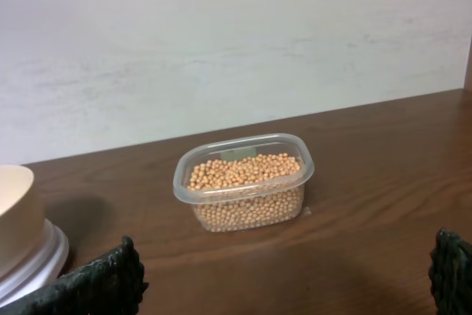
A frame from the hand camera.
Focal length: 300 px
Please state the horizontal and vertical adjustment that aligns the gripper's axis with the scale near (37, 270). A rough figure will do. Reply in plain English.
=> Jog 0.25 meters to the left and 0.15 meters down.
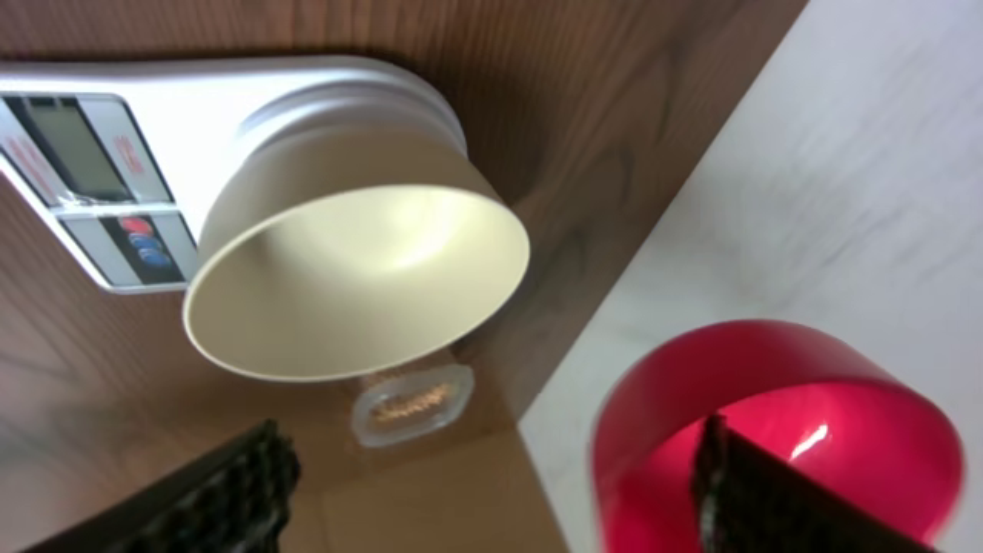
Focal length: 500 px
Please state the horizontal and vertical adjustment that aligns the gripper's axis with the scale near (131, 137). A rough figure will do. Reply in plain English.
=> Jog 0.16 meters to the left and 0.03 meters up.
